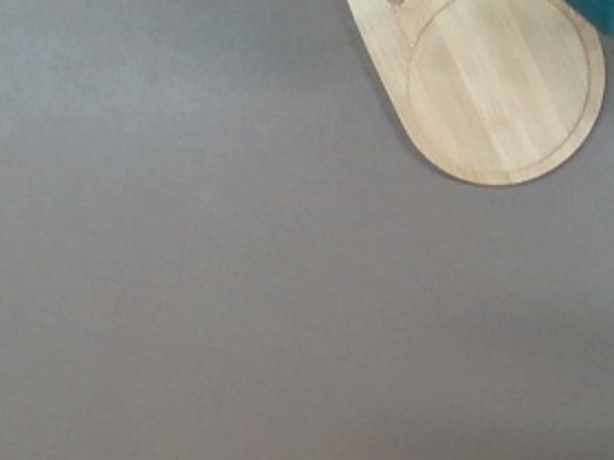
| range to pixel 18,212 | 60 cm. |
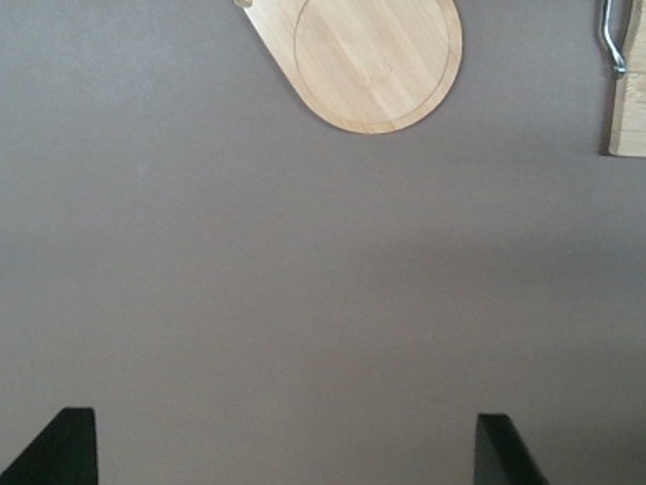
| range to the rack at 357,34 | 48 cm. |
